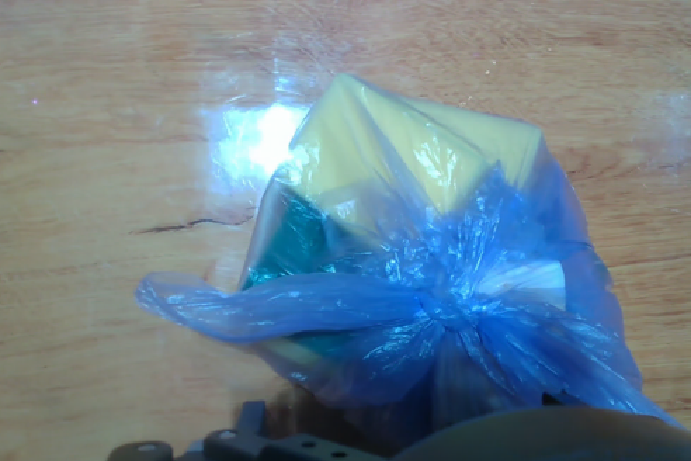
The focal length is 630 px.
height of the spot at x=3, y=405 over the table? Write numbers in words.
zero centimetres
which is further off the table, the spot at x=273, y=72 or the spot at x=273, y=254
the spot at x=273, y=254
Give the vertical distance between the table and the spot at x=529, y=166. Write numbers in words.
eight centimetres
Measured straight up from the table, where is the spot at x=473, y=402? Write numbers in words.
eleven centimetres
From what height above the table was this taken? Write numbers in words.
forty-three centimetres
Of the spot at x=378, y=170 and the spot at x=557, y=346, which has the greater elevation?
the spot at x=557, y=346
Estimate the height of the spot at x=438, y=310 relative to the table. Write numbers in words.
eleven centimetres
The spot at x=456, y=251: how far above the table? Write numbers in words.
eleven centimetres
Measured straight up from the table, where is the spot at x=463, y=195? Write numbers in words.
ten centimetres
